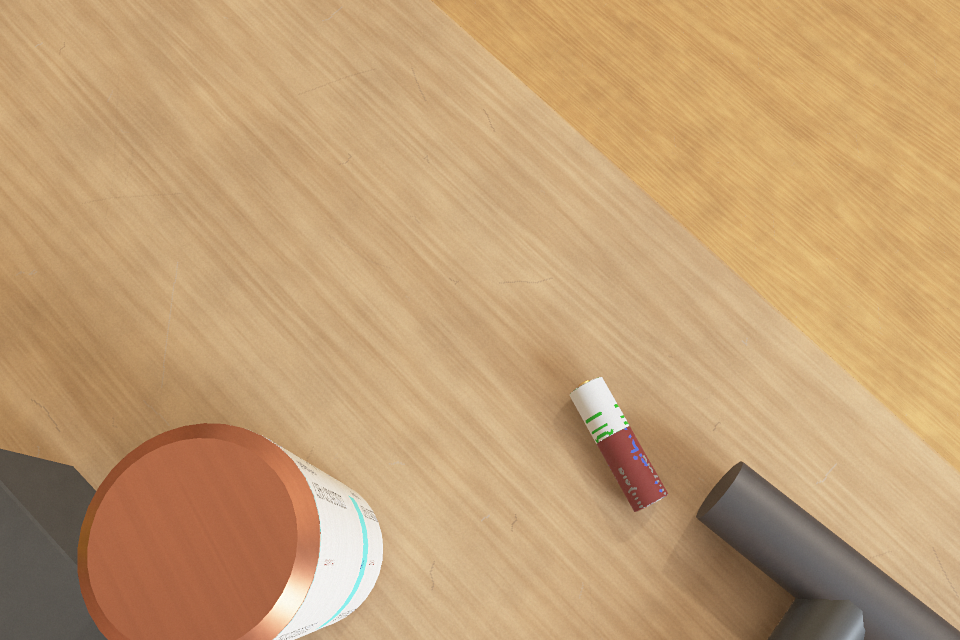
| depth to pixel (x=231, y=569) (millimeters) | 175 |
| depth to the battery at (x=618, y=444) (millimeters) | 303 |
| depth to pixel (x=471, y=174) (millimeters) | 349 |
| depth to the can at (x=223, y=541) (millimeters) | 177 |
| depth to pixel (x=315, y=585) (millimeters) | 184 |
